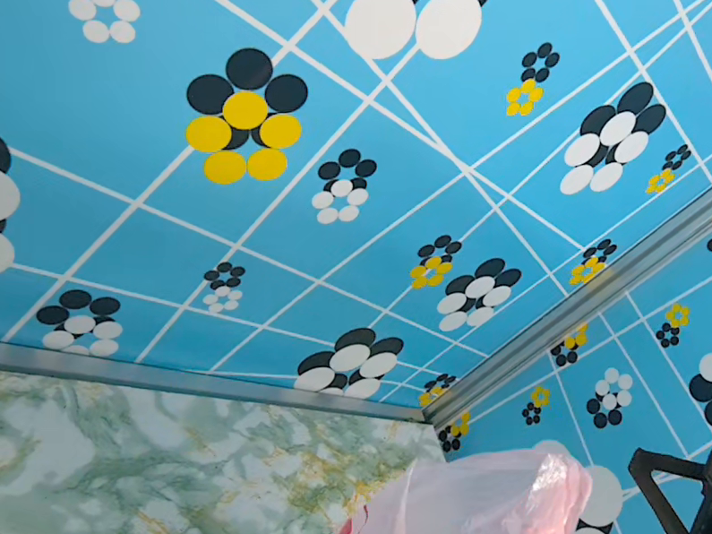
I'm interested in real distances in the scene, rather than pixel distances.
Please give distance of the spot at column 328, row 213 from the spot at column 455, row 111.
Approx. 150 millimeters
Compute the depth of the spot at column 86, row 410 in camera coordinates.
Approx. 573 millimeters
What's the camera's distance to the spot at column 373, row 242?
Approx. 644 millimeters
